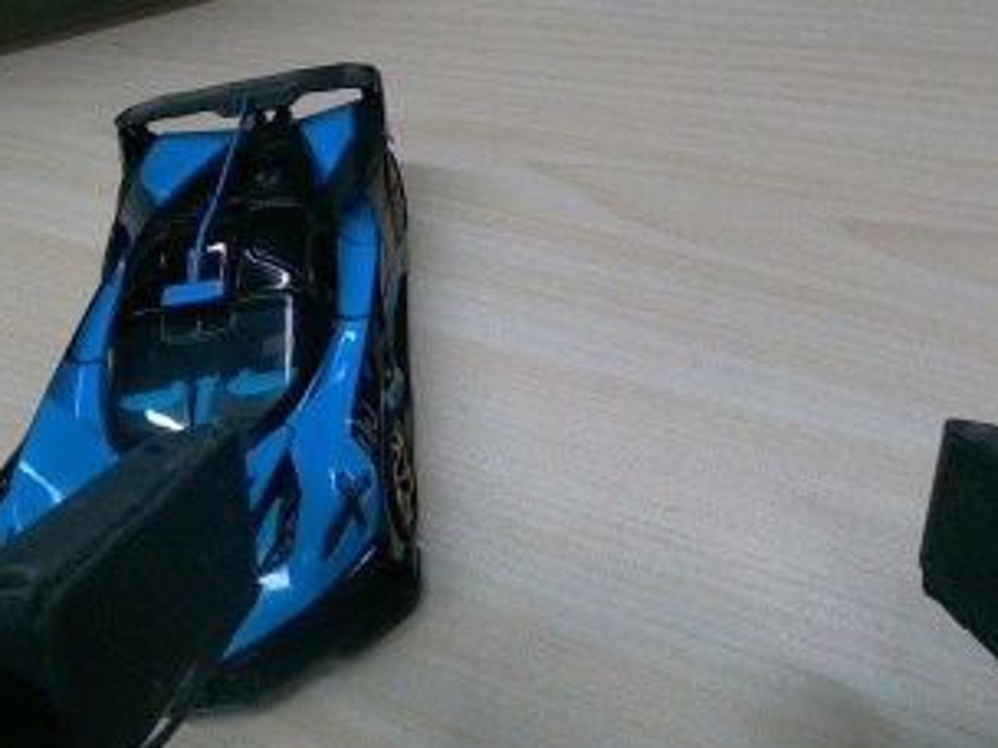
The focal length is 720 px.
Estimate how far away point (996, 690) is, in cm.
10.6
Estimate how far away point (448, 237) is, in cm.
18.9
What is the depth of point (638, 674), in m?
0.11
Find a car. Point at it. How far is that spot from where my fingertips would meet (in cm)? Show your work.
Where the fingertips would meet: at (580, 434), depth ≈ 11.2 cm
Car: at (241, 332), depth ≈ 12.7 cm
Ahead = object depth - fingertip depth = 12.7 - 11.2 = 1.5 cm
Right of the fingertips ≈ -5.9 cm
Down from the fingertips ≈ -1.7 cm
Distance = √(ahead² + right² + down²) = √(1.5² + (-5.9)² + (-1.7)²) = 6.3 cm
